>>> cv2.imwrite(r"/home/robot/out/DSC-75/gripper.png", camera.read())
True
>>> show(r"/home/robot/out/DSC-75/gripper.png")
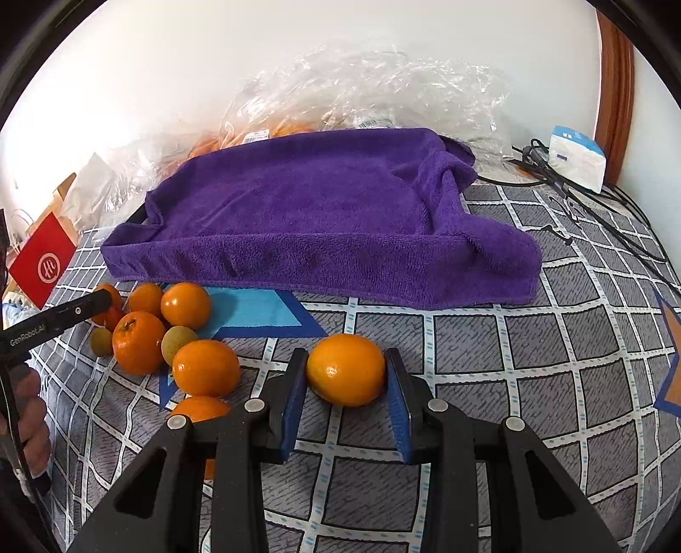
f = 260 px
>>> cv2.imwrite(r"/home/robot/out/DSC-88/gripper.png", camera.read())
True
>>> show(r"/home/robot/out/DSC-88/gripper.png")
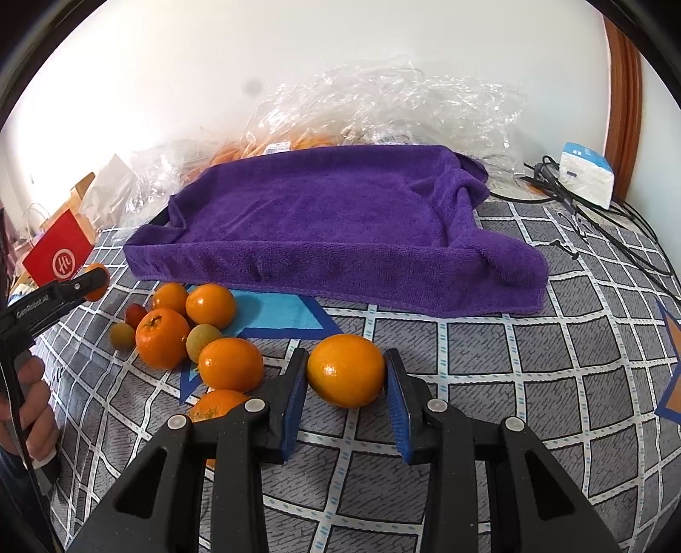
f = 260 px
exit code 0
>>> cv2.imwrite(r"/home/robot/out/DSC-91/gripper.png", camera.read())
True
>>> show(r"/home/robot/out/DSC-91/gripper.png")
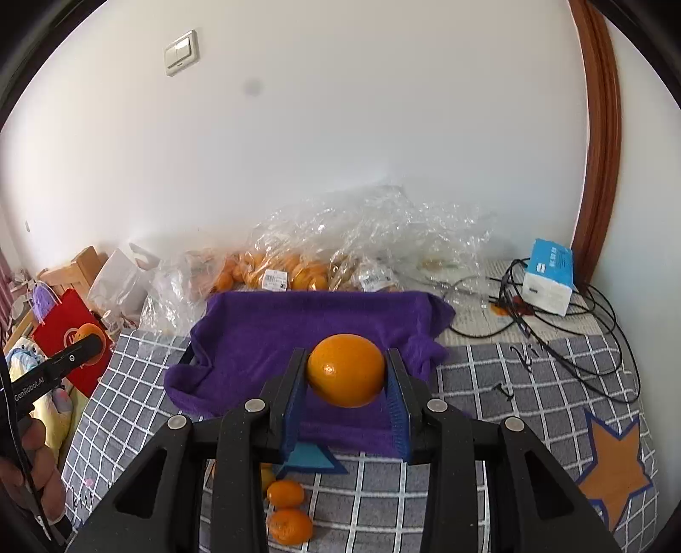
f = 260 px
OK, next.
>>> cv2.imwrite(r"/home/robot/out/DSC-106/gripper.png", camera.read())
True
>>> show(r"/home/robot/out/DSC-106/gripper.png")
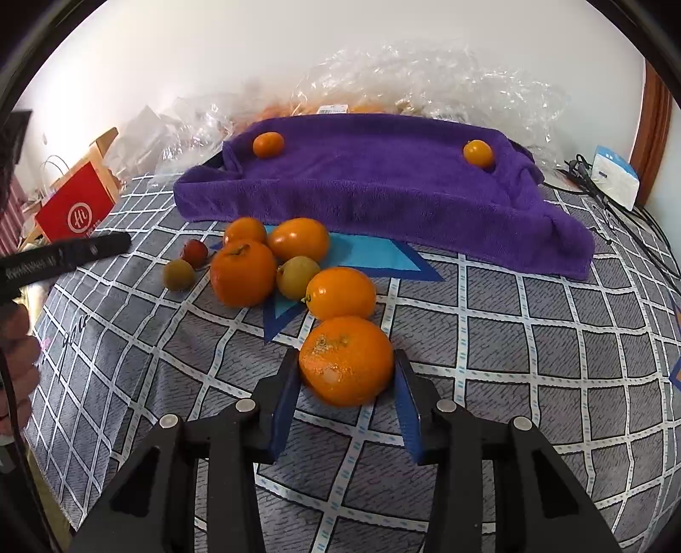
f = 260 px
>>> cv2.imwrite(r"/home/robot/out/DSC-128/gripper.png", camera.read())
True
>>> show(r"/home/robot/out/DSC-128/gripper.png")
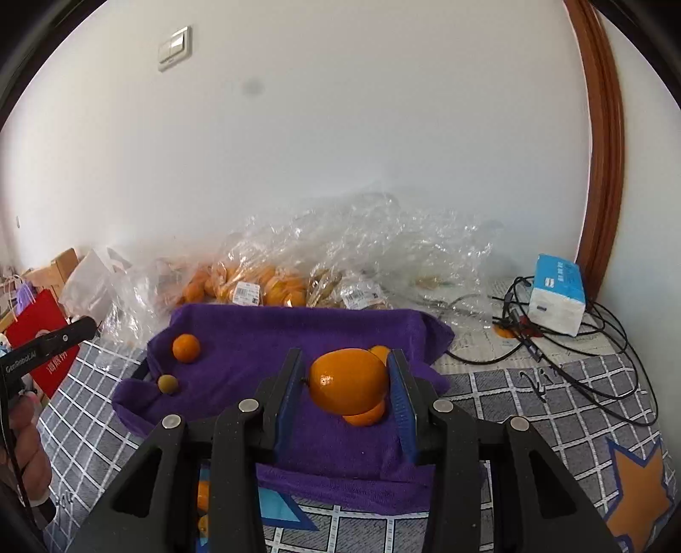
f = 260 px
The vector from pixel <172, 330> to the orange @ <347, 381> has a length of 322 millimeters.
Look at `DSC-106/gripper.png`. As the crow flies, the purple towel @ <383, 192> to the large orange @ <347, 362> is 111 millimeters.
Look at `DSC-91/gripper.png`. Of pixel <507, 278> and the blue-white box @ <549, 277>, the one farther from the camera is pixel <507, 278>.
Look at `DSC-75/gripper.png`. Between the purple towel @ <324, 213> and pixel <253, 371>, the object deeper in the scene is the purple towel @ <324, 213>.
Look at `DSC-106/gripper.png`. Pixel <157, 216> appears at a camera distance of 250 millimeters.
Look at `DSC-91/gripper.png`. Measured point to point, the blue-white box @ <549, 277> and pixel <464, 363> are 199 millimeters apart.
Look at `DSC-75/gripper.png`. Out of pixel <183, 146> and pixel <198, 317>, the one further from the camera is pixel <183, 146>.
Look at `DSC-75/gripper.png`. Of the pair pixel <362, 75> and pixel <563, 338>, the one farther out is pixel <362, 75>.
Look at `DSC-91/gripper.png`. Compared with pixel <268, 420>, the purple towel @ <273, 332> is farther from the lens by 309 millimeters.
